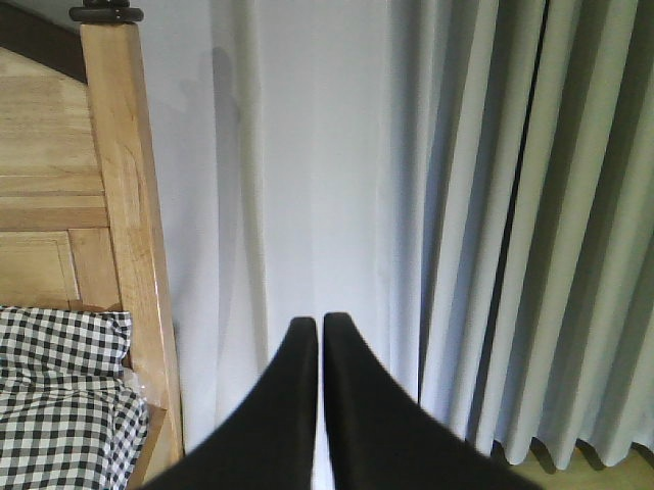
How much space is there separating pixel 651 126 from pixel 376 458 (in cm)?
109.3

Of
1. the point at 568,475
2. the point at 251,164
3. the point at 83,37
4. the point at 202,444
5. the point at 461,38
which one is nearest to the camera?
the point at 202,444

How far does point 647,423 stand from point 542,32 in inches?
39.59

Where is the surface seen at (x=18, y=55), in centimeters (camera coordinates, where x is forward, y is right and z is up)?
(69.6, -40.5, 22.9)

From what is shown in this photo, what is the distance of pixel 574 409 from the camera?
1.18 metres

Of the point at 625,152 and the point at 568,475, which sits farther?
the point at 568,475

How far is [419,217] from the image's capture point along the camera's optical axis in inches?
38.69

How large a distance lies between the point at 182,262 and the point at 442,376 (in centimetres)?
64.7

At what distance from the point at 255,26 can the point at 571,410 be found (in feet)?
3.58

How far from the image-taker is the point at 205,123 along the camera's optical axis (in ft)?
2.86

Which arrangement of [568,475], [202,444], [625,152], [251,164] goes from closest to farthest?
[202,444] < [251,164] < [625,152] < [568,475]

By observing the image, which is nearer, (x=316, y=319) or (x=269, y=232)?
(x=269, y=232)

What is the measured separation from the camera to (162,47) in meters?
0.82

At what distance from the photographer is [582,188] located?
3.273 ft

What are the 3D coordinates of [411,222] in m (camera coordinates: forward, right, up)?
(0.994, 0.189, 0.001)

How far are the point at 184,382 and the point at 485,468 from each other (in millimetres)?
958

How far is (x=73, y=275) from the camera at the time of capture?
80.8 centimetres

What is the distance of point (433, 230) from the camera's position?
1033mm

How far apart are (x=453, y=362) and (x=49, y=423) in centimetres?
83.2

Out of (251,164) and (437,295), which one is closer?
(251,164)

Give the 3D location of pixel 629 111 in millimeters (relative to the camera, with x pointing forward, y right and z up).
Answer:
(974, 602, 212)

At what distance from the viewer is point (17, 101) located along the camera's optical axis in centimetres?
71.6

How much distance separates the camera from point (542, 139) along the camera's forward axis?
941 millimetres
